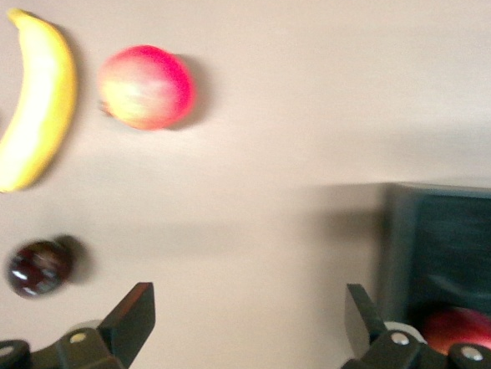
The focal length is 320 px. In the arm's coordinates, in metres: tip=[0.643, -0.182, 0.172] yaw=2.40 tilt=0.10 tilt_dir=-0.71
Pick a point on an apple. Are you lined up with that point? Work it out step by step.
Apple: pixel (452, 325)
Going straight down, the gripper lands at: (277, 221)
Offset right in the image: about 0.163 m
Offset up in the image: about -0.087 m
Image right, in the arm's axes = (cos(yaw), sin(yaw)) = (cos(2.40), sin(2.40)) = (-0.737, 0.675)
Image up, in the arm's axes = (-sin(yaw), cos(yaw)) = (-0.675, -0.737)
Move = offset right * image right + offset up * image up = 0.163 * (-0.737, 0.675) + (-0.087) * (-0.675, -0.737) = (-0.061, 0.174) m
Target = tip + move = (0.643, -0.182) + (-0.061, 0.174) = (0.582, -0.008) m
Distance to move = sqrt((-0.061)^2 + 0.174^2) = 0.184 m
Lined up (within 0.02 m)? 0.184 >= 0.02, so no
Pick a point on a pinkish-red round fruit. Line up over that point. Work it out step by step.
Pinkish-red round fruit: pixel (145, 84)
Going straight down, the gripper lands at: (277, 221)
Offset right in the image: about -0.103 m
Offset up in the image: about 0.131 m
Image right, in the arm's axes = (cos(yaw), sin(yaw)) = (cos(2.40), sin(2.40)) = (-0.737, 0.675)
Image up, in the arm's axes = (-sin(yaw), cos(yaw)) = (-0.675, -0.737)
Move = offset right * image right + offset up * image up = -0.103 * (-0.737, 0.675) + 0.131 * (-0.675, -0.737) = (-0.013, -0.166) m
Target = tip + move = (0.643, -0.182) + (-0.013, -0.166) = (0.630, -0.348) m
Distance to move = sqrt((-0.013)^2 + (-0.166)^2) = 0.167 m
Lined up before the move (within 0.02 m)? 0.167 >= 0.02, so no
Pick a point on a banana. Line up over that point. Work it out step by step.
Banana: pixel (37, 128)
Going straight down, the gripper lands at: (277, 221)
Offset right in the image: about -0.236 m
Offset up in the image: about 0.101 m
Image right, in the arm's axes = (cos(yaw), sin(yaw)) = (cos(2.40), sin(2.40)) = (-0.737, 0.675)
Image up, in the arm's axes = (-sin(yaw), cos(yaw)) = (-0.675, -0.737)
Move = offset right * image right + offset up * image up = -0.236 * (-0.737, 0.675) + 0.101 * (-0.675, -0.737) = (0.106, -0.234) m
Target = tip + move = (0.643, -0.182) + (0.106, -0.234) = (0.749, -0.416) m
Distance to move = sqrt(0.106^2 + (-0.234)^2) = 0.257 m
Lined up before the move (within 0.02 m)? 0.257 >= 0.02, so no
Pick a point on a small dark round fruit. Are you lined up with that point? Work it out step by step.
Small dark round fruit: pixel (42, 266)
Going straight down, the gripper lands at: (277, 221)
Offset right in the image: about -0.237 m
Offset up in the image: about -0.038 m
Image right, in the arm's axes = (cos(yaw), sin(yaw)) = (cos(2.40), sin(2.40)) = (-0.737, 0.675)
Image up, in the arm's axes = (-sin(yaw), cos(yaw)) = (-0.675, -0.737)
Move = offset right * image right + offset up * image up = -0.237 * (-0.737, 0.675) + (-0.038) * (-0.675, -0.737) = (0.200, -0.132) m
Target = tip + move = (0.643, -0.182) + (0.200, -0.132) = (0.843, -0.314) m
Distance to move = sqrt(0.200^2 + (-0.132)^2) = 0.240 m
Lined up (within 0.02 m)? 0.240 >= 0.02, so no
